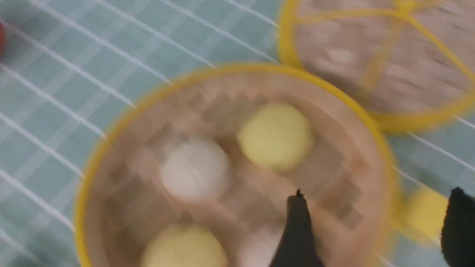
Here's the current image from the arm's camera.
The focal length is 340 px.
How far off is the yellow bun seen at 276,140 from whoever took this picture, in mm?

284 millimetres

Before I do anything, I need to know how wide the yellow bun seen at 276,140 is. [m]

0.058 metres

